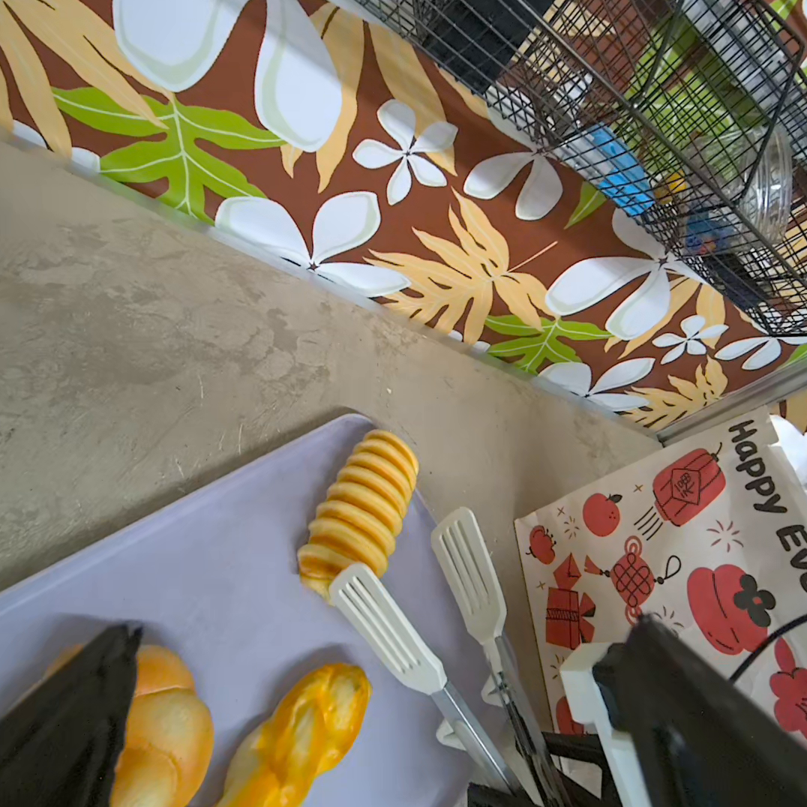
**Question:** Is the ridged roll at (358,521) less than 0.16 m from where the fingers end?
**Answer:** No

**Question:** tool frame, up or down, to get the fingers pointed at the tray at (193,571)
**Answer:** Down

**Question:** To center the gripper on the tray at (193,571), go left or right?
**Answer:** Left

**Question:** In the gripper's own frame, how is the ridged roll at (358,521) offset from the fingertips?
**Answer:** Left by 0.025 m / down by 0.181 m / forward by 0.230 m

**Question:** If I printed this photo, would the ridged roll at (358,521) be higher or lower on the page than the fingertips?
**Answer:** Higher

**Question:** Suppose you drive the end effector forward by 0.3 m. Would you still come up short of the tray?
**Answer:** No

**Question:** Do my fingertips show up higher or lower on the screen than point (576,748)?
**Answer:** Higher

